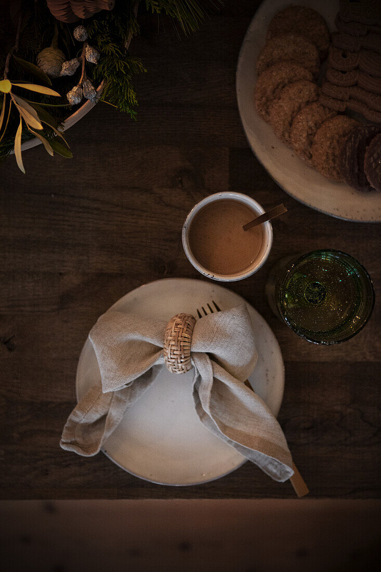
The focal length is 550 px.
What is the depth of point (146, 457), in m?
0.557
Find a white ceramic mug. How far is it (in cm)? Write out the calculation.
Location: (263, 247)
Endpoints: (198, 202), (259, 269)
Size in pixels = sqrt((259 - 198)^2 + (269 - 202)^2) = 91 px
Real size: about 8.3 cm
Distance from the camera = focal length * real size / size in pixels = 550 * 8.3 / 91 = 50.2 cm
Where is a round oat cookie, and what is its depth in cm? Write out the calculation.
Location: (331, 144)
Endpoints: (322, 173), (340, 115)
Size in pixels = sqrt((340 - 322)^2 + (173 - 115)^2) = 61 px
Real size: about 5.8 cm
Distance from the camera = focal length * real size / size in pixels = 550 * 5.8 / 61 = 52.3 cm
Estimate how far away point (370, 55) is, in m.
0.517
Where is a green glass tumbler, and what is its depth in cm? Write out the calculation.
Location: (322, 296)
Endpoints: (267, 280), (371, 309)
Size in pixels = sqrt((371 - 267)^2 + (309 - 280)^2) = 108 px
Real size: about 10.7 cm
Distance from the camera = focal length * real size / size in pixels = 550 * 10.7 / 108 = 54.5 cm
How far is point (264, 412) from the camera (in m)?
0.535
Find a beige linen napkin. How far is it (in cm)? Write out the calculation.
Location: (209, 392)
Endpoints: (100, 367), (274, 417)
Size in pixels = sqrt((274 - 100)^2 + (417 - 367)^2) = 181 px
Real size: about 17.5 cm
Distance from the camera = focal length * real size / size in pixels = 550 * 17.5 / 181 = 53.2 cm
